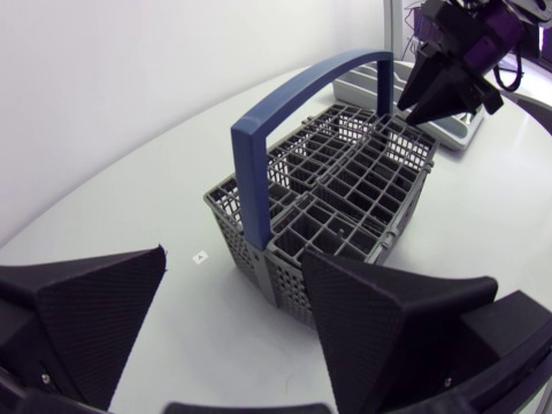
> What's the camera's distance to point [419, 56]?
1) 0.520 m
2) 0.243 m
3) 0.113 m
2
> What distance is point [386, 227] from the camera at?
1) 0.183 m
2) 1.360 m
3) 0.357 m
4) 0.697 m
1
> Find the depth of point [373, 155].
1) 0.377 m
2) 0.588 m
3) 0.915 m
4) 0.242 m
4
> Give the depth of point [349, 155] relative to the camera.
1) 0.239 m
2) 0.114 m
1
> Not the pixel distance, the real one: how far is point [278, 83] from point [349, 155]?
1) 1.230 m
2) 0.561 m
3) 0.256 m
2
